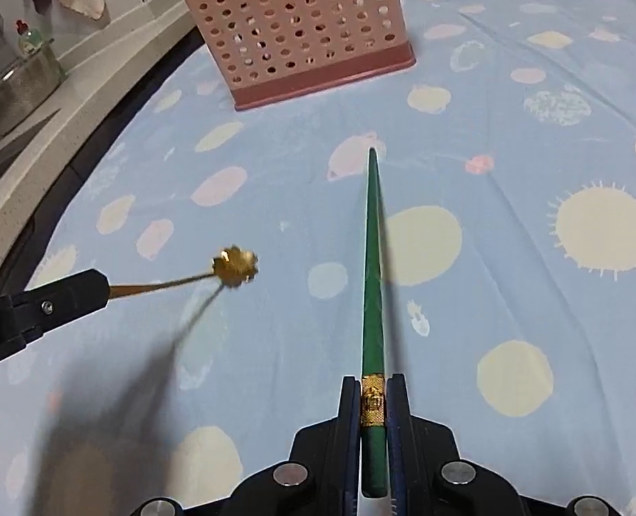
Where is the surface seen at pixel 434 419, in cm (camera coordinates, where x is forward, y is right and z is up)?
(16.3, 4.7, -6.7)

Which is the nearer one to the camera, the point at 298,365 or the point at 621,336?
the point at 621,336

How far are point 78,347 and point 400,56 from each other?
0.365 metres

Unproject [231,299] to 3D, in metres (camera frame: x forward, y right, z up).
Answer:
(0.247, -0.051, -0.024)

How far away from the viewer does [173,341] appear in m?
0.243

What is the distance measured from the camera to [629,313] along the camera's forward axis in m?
0.156

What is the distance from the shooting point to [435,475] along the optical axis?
7.0 cm

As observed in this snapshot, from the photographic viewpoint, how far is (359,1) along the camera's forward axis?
0.326m

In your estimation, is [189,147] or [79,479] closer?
[79,479]

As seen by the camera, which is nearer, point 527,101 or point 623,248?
point 623,248

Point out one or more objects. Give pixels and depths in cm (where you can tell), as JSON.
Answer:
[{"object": "green chopstick", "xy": [374, 263]}, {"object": "pink perforated utensil holder", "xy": [297, 27], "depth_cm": 34.2}, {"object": "spoon", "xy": [234, 266], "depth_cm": 25.0}]

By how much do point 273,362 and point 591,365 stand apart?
0.490 ft

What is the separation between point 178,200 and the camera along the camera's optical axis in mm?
341

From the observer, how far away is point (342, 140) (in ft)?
1.024

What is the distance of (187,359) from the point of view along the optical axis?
23.0 centimetres

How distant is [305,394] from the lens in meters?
0.191

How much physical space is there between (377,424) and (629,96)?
31.3 cm

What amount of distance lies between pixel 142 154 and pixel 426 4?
390 millimetres
